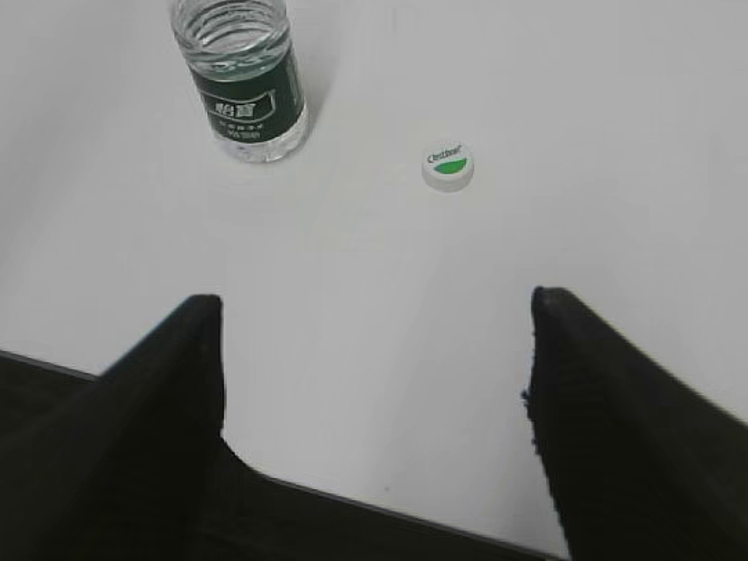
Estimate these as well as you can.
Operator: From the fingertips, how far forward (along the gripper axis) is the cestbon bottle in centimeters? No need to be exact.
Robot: 24
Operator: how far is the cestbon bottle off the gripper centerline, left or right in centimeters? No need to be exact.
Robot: 7 to the left
